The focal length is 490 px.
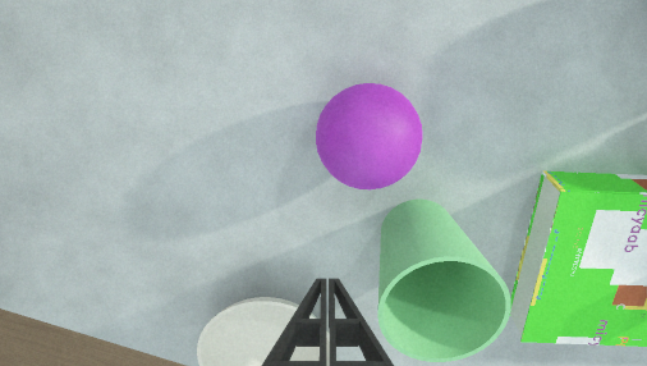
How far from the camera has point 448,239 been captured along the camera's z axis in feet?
0.972

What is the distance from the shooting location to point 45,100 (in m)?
0.333

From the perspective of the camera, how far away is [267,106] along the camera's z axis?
33.5 centimetres

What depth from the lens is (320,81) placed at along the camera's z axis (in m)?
0.327

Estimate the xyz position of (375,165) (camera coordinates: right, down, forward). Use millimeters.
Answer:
(30, -10, 281)

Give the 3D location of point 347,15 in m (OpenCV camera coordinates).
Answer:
(0.015, -0.106, 0.309)

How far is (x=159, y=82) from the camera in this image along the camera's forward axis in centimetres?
32.8

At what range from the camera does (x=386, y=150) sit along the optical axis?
0.911 feet

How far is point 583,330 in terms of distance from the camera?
376mm

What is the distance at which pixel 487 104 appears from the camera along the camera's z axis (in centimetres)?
33.4

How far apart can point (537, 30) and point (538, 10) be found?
0.039 feet
